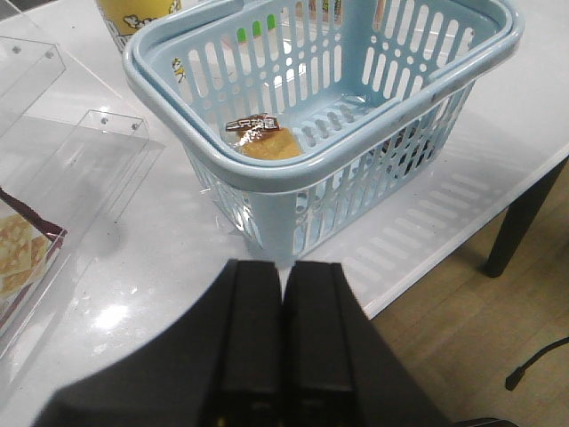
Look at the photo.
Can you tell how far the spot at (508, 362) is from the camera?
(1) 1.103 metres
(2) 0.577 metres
1
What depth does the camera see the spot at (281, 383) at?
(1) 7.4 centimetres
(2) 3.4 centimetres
1
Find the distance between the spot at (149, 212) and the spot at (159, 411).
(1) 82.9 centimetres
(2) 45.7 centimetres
2
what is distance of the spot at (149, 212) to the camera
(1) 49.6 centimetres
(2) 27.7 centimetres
1
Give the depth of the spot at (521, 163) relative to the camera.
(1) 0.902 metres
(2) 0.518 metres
2
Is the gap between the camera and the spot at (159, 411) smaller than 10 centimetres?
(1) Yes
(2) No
1
